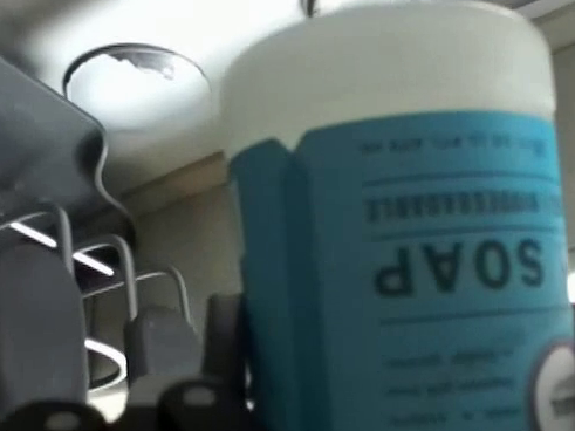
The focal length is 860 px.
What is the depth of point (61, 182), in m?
0.323
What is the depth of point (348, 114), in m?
0.140
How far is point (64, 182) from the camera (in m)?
0.323
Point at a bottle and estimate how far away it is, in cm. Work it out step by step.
Pixel: (417, 227)
Endpoints: (245, 293), (567, 264)
Size in the image = √((567 - 245)² + (293 - 264)²) = 323 px
Real size ≈ 5.4 cm
Depth = focal length · real size / size in the image = 860 · 5.4 / 323 = 14.4 cm
